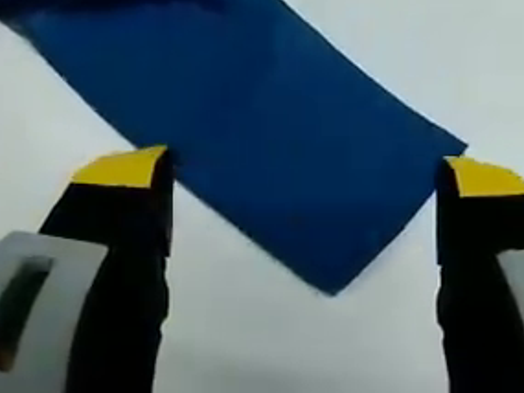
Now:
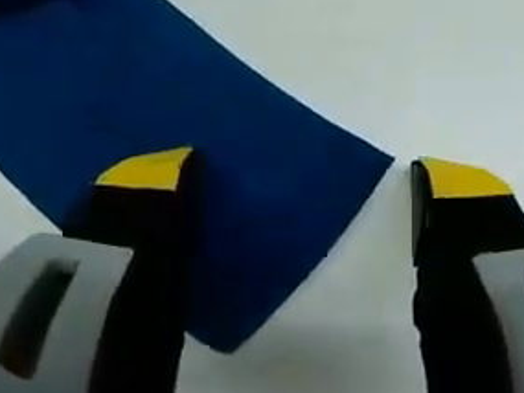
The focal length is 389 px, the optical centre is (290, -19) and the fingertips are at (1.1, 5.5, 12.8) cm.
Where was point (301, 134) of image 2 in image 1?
[397, 130]
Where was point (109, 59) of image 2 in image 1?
[237, 57]
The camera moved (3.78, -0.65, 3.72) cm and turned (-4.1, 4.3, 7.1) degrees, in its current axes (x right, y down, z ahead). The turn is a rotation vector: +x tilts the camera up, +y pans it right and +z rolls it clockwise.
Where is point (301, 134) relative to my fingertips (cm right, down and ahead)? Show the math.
Match in image 1: (397, 130)
Lens distortion: too large to triangulate
Estimated depth ≈ 12.7 cm
Right of the camera ≈ 0.4 cm
Down from the camera ≈ 5.3 cm
From the fingertips = (right, down, depth) - fingertips = (0.4, 5.3, 12.7) - (1.1, 5.5, 12.8) = (-0.7, -0.2, -0.1) cm
Between the fingers? yes
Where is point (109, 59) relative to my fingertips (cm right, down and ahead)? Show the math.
Match in image 1: (237, 57)
Lens distortion: too large to triangulate
Estimated depth ≈ 14.3 cm
Right of the camera ≈ -7.3 cm
Down from the camera ≈ 3.2 cm
From the fingertips = (right, down, depth) - fingertips = (-7.3, 3.2, 14.3) - (1.1, 5.5, 12.8) = (-8.4, -2.3, 1.5) cm
Between the fingers? no
